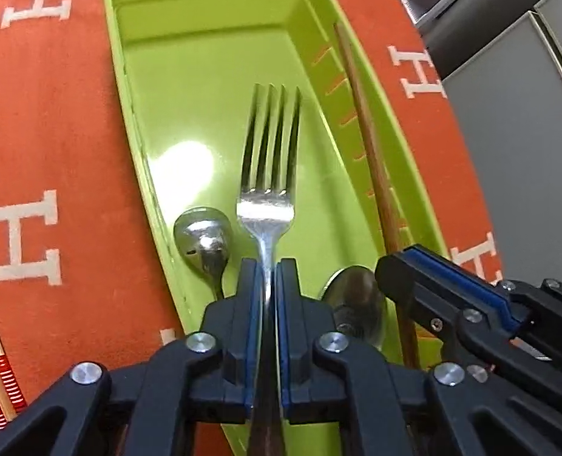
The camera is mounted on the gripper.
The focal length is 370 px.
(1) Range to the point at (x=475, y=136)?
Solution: 56.8 cm
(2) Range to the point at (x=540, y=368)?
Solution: 8.2 cm
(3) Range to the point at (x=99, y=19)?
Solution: 17.4 cm
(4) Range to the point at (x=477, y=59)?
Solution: 52.0 cm
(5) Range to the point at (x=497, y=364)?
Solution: 8.9 cm
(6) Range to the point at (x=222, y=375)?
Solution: 8.1 cm
